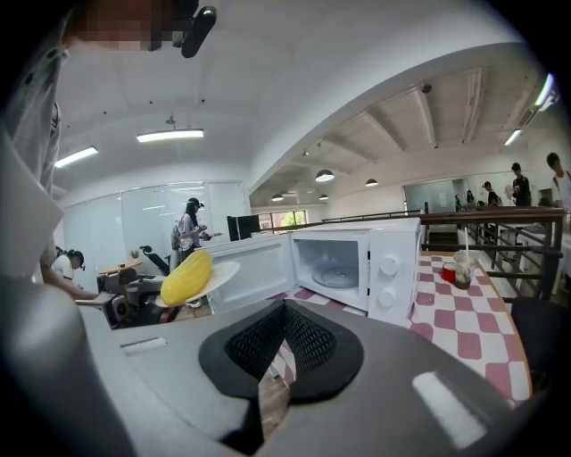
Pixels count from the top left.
How much distance separates the camera from point column 324, row 293, in cm? Digits only.
45.3
Let me check the distance from point column 223, row 114 to point column 268, row 167. Answer in cm. Digits only.
162.6
Which is farther away in this picture, point column 322, row 299 or point column 381, row 331?
point column 322, row 299
Is point column 404, row 157 more in the foreground than point column 268, row 167?
nope
